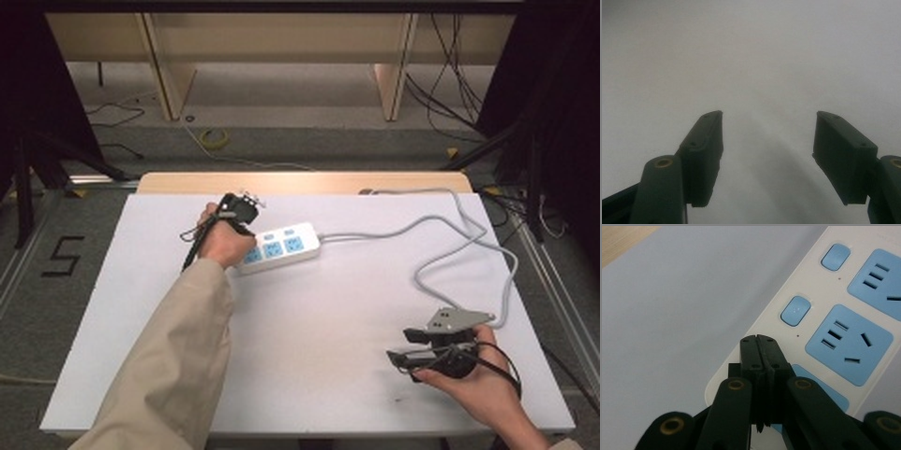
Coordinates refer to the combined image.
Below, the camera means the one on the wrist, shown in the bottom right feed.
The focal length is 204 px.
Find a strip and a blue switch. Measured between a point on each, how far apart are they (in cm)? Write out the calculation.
Strip: pixel (841, 305), depth ≈ 11.4 cm
Blue switch: pixel (795, 311), depth ≈ 11.7 cm
Offset across the image ≈ 2.6 cm
Depth offset = 11.7 - 11.4 = 0.3 cm
Distance = √(offset across the image² + depth offset²) = √(2.6² + 0.3²) = 2.6 cm
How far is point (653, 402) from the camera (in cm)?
14.8
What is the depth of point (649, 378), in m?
0.15
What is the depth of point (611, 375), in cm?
15.9
